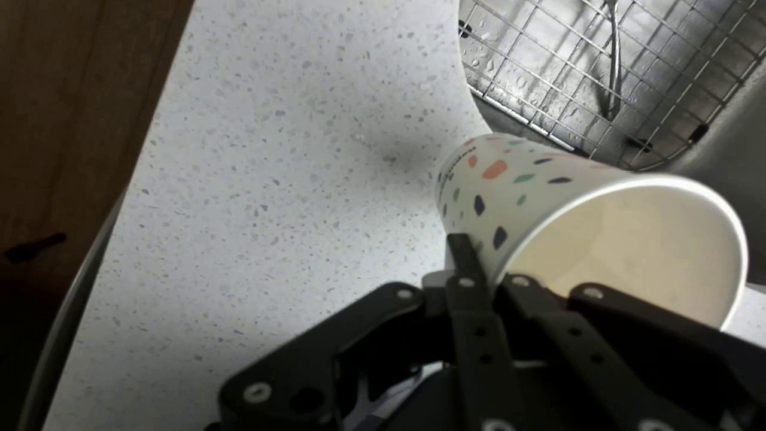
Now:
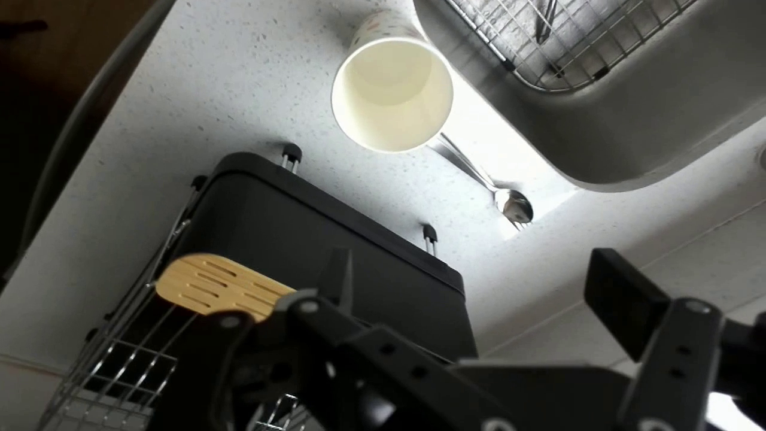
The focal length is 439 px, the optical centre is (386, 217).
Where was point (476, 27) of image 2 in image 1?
[528, 121]
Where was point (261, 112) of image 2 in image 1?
[280, 313]
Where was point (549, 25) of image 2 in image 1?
[617, 95]
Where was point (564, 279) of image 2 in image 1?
out of view
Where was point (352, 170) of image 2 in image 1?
hidden
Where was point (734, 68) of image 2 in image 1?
out of view
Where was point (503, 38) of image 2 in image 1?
[564, 124]
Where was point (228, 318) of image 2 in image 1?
on the gripper
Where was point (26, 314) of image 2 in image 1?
out of view
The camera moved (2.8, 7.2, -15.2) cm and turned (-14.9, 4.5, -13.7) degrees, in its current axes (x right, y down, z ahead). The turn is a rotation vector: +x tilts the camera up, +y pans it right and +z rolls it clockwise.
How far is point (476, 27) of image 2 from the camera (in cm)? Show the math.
Same point in image 1: (528, 121)
Lens distortion: small
Without the rotation = (528, 121) rotated by (14.9, -4.5, 13.7) degrees = (535, 33)
Disparity in x = 535 − 476 = 59 px
Pixels from centre = 535 − 386 = 149 px
Depth = (focal length × move right − pixels from centre × move ahead) ÷ disparity = (439 × 2.8 − 149 × (-15.2)) ÷ 59 = (1229.2 − (-2264.8)) ÷ 59 = 3494 ÷ 59 = 59.2 cm
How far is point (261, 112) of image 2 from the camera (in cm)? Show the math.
Same point in image 1: (280, 313)
Lens distortion: small
Without the rotation = (280, 313) rotated by (14.9, -4.5, 13.7) degrees = (238, 167)
Disparity in y = 167 − 112 = 55 px
Pixels from centre = 167 − 217 = -50 px
Depth = (focal length × move down − pixels from centre × move ahead) ÷ disparity = (439 × 7.2 − (-50) × (-15.2)) ÷ 55 = (3160.8 − 760) ÷ 55 = 2400.8 ÷ 55 = 43.7 cm
